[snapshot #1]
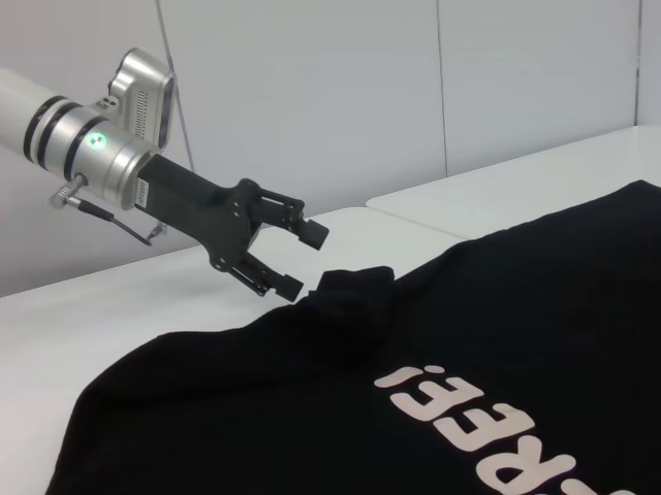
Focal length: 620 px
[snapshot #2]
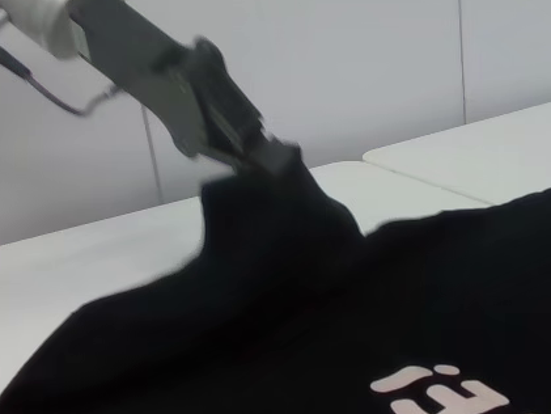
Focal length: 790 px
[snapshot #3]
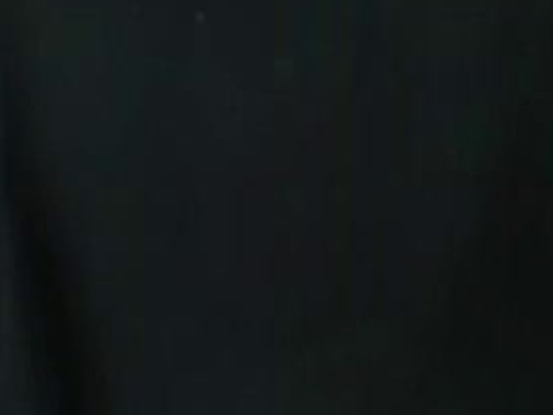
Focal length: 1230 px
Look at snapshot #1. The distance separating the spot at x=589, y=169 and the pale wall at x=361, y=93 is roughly 342 mm.
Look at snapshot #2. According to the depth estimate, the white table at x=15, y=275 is 666 mm from the camera.
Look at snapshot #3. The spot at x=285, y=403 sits 216 mm from the camera.
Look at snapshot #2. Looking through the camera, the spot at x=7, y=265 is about 693 mm away.
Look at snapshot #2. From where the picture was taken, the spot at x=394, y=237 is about 588 mm away.
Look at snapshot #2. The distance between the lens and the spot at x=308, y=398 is 407 mm.
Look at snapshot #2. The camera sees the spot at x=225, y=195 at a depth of 510 mm.
